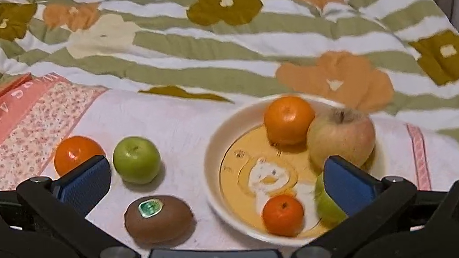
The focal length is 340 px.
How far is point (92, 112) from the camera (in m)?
0.469
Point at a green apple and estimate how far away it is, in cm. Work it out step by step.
Location: (136, 156)
Edge pixels: (136, 136), (136, 184)
Span in pixels = 184 - 136 = 48 px
Actual span ≈ 5.2 cm
Distance = focal length × actual span / span in pixels = 340 × 5.2 / 48 = 36.8 cm
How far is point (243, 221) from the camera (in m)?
0.302
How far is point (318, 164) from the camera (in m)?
0.323
